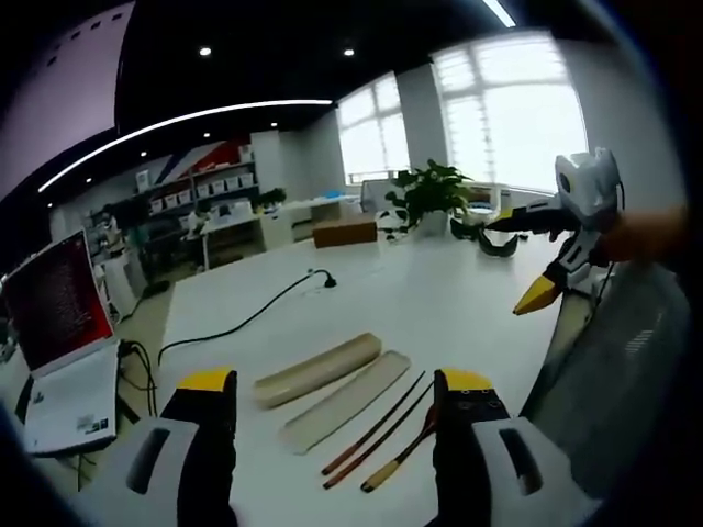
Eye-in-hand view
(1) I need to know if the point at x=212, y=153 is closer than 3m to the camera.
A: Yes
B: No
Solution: B
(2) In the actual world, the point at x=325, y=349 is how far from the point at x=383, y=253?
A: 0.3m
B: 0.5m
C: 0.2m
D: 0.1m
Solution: B
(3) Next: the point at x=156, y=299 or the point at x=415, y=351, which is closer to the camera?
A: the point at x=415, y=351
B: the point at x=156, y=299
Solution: A
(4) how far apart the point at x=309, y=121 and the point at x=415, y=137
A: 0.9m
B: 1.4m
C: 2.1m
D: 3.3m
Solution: D
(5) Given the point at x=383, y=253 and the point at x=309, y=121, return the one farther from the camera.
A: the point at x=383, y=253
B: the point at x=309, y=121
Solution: B
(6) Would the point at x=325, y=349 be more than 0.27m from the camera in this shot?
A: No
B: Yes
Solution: B
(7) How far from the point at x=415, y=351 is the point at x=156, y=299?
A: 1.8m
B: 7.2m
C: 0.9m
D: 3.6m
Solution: D
